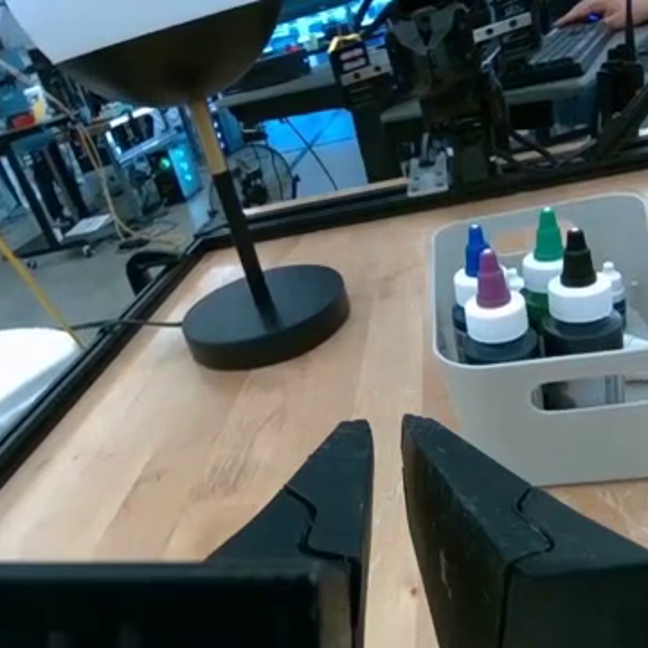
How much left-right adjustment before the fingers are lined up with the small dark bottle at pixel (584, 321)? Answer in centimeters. 10.7 centimeters to the right or so.
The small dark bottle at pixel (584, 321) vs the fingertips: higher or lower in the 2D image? In the 2D image, the small dark bottle at pixel (584, 321) appears higher than the fingertips.
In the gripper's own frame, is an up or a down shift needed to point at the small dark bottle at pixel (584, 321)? You'd move down.
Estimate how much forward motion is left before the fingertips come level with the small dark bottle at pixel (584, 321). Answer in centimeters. Around 15.5 centimeters forward.
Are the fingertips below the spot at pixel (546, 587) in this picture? No.
